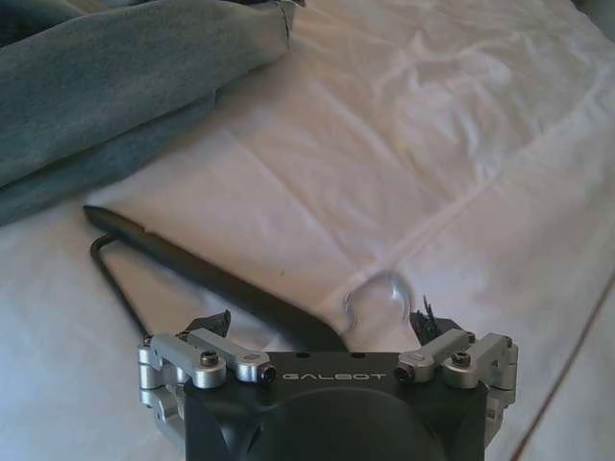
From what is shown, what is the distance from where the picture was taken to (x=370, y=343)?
10.88 inches
